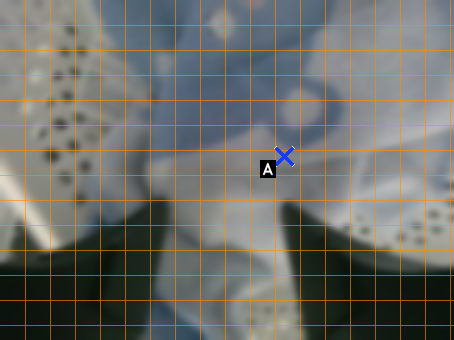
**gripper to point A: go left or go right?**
right

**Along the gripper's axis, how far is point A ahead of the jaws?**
about 13 mm

